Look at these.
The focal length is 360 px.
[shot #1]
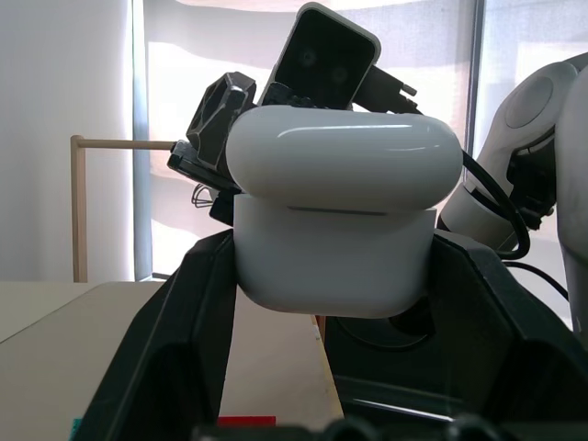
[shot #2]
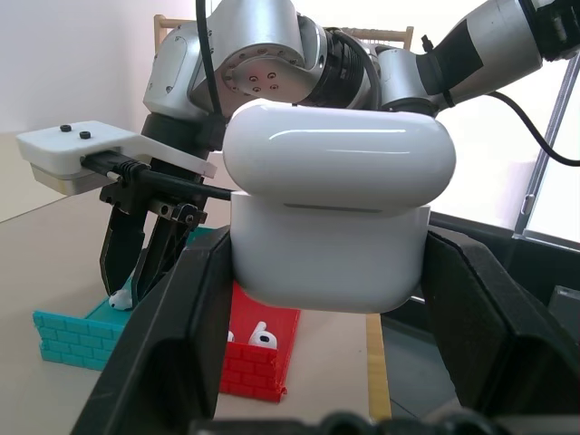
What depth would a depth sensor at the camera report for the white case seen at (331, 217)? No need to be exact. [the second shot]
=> Looks like 84 millimetres.
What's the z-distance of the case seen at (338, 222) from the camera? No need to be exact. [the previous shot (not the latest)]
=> The camera is 85 millimetres from the case seen at (338, 222).
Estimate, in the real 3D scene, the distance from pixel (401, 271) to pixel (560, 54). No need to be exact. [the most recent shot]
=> Roughly 260 millimetres.
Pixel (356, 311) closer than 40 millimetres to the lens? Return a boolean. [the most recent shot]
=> false
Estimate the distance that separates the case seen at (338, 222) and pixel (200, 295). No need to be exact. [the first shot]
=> About 36 millimetres, straight-line.
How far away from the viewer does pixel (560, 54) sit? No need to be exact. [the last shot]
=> Depth: 244 millimetres.
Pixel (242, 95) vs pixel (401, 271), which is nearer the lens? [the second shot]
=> Pixel (401, 271), by the look of it.
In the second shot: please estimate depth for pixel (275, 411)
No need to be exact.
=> The camera is 195 millimetres from pixel (275, 411).
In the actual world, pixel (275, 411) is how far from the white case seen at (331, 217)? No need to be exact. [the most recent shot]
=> Approximately 156 millimetres.
